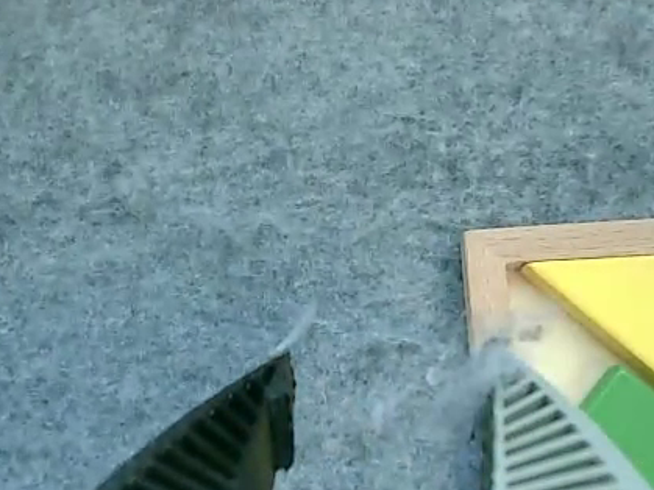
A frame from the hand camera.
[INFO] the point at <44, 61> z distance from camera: 0.208 m
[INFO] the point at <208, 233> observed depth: 0.193 m
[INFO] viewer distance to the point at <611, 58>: 0.199 m
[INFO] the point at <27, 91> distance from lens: 0.206 m
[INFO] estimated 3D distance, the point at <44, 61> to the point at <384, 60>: 0.098 m
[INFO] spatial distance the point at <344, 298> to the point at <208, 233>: 0.041 m
